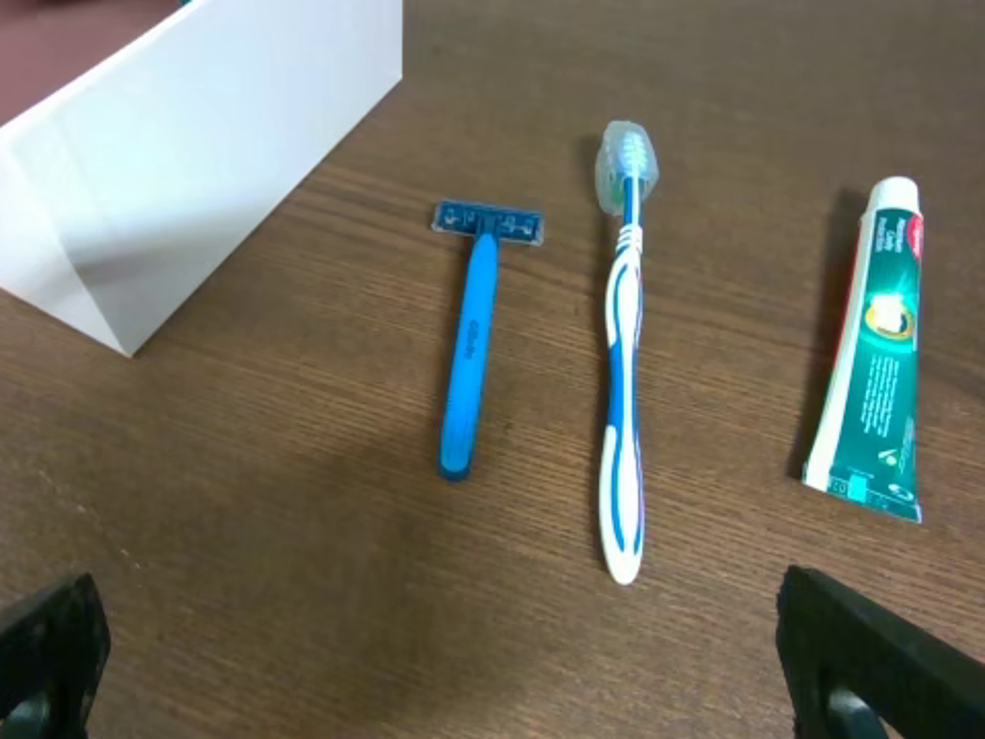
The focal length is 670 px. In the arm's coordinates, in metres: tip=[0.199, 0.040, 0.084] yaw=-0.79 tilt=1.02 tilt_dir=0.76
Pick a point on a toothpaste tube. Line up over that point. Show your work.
Toothpaste tube: at (862, 454)
Spot straight below the gripper: (408, 705)
Offset right in the image ≈ 0.140 m
Offset up in the image ≈ 0.072 m
Image right, in the arm's axes = (cos(yaw), sin(yaw)) = (cos(-0.79), sin(-0.79)) = (0.704, -0.710)
Image up, in the arm's axes = (-sin(yaw), cos(yaw)) = (0.710, 0.704)
Move = offset right × image right + offset up × image up = 0.140 × (0.704, -0.710) + 0.072 × (0.710, 0.704) = (0.150, -0.049) m
New position = tip + move = (0.199, 0.040) + (0.150, -0.049) = (0.349, -0.009) m
Length of the move = √(0.150² + (-0.049)²) = 0.158 m
Lined up already (within 0.02 m)? 0.158 ≥ 0.02, so no
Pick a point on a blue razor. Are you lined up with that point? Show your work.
Blue razor: at (493, 224)
Spot straight below the gripper: (408, 705)
Offset right in the image ≈ 0.028 m
Offset up in the image ≈ 0.168 m
Image right, in the arm's axes = (cos(yaw), sin(yaw)) = (cos(-0.79), sin(-0.79)) = (0.704, -0.710)
Image up, in the arm's axes = (-sin(yaw), cos(yaw)) = (0.710, 0.704)
Move = offset right × image right + offset up × image up = 0.028 × (0.704, -0.710) + 0.168 × (0.710, 0.704) = (0.139, 0.098) m
New position = tip + move = (0.199, 0.040) + (0.139, 0.098) = (0.338, 0.138) m
Length of the move = √(0.139² + 0.098²) = 0.170 m
Lined up (within 0.02 m)? 0.170 ≥ 0.02, so no
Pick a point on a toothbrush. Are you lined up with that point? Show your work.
Toothbrush: at (624, 165)
Spot straight below the gripper: (408, 705)
Offset right in the image ≈ 0.080 m
Offset up in the image ≈ 0.190 m
Image right, in the arm's axes = (cos(yaw), sin(yaw)) = (cos(-0.79), sin(-0.79)) = (0.704, -0.710)
Image up, in the arm's axes = (-sin(yaw), cos(yaw)) = (0.710, 0.704)
Move = offset right × image right + offset up × image up = 0.080 × (0.704, -0.710) + 0.190 × (0.710, 0.704) = (0.191, 0.077) m
New position = tip + move = (0.199, 0.040) + (0.191, 0.077) = (0.390, 0.117) m
Length of the move = √(0.191² + 0.077²) = 0.206 m
Lined up (within 0.02 m)? 0.206 ≥ 0.02, so no
